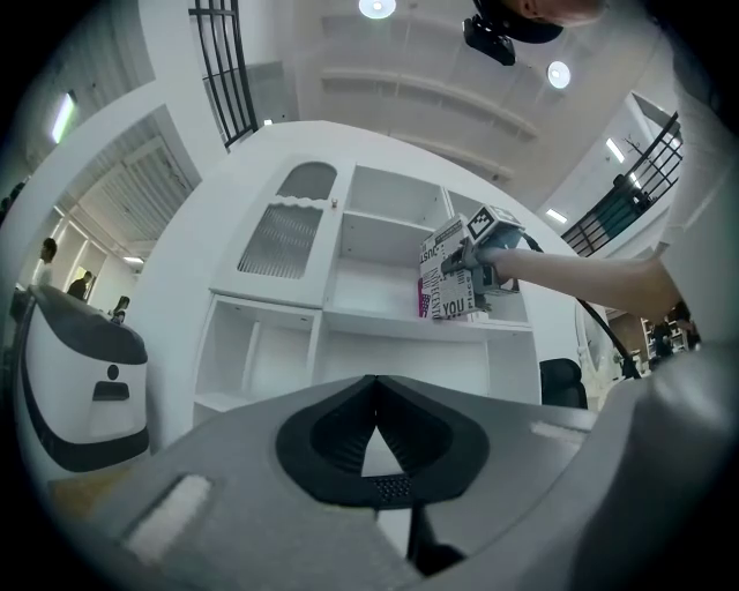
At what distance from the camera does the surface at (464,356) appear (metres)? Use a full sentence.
Looking through the camera, the surface at (464,356) is about 0.662 m away.
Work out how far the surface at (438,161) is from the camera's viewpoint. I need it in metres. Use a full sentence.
The surface at (438,161) sits 1.401 m from the camera.
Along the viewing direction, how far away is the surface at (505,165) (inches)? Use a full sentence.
From the lens, the surface at (505,165) is about 131.6 in away.
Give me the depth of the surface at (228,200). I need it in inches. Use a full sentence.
The distance between the lens and the surface at (228,200) is 33.4 in.
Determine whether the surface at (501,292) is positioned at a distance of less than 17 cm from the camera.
No.
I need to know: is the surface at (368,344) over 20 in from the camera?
Yes.
